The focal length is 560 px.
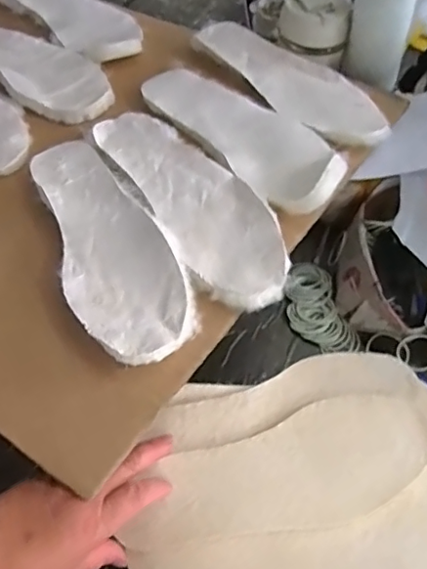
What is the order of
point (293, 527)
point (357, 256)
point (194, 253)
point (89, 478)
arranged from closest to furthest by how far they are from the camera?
point (89, 478), point (293, 527), point (194, 253), point (357, 256)

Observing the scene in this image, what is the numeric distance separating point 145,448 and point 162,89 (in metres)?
0.381

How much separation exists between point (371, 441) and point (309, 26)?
1.477 feet

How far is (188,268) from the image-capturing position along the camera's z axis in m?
0.468

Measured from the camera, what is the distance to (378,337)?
554 mm

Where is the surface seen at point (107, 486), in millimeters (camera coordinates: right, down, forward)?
(-75, 144, 409)

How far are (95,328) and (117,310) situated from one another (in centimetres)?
2.6

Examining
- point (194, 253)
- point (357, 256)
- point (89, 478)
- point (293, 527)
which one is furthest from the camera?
point (357, 256)

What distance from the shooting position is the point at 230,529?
43.7 cm

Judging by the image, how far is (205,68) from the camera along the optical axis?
26.08 inches

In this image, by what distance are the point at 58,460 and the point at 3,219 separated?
24.1 cm

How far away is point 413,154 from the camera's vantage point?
0.550 metres

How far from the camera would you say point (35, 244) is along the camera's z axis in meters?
0.509

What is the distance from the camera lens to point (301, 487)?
1.477 feet

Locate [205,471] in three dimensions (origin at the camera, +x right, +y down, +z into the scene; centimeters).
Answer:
(-0.6, 15.0, 45.6)

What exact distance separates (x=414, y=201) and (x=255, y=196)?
164 millimetres

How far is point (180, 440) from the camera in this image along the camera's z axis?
1.542 feet

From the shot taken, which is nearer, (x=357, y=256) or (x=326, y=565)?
(x=326, y=565)

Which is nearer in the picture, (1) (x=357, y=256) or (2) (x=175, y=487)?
(2) (x=175, y=487)

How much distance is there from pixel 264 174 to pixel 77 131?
21.9 centimetres

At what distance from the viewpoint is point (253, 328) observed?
579 millimetres

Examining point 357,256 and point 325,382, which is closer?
point 325,382

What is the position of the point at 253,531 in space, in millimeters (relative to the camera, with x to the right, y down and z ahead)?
(31, 190, 435)
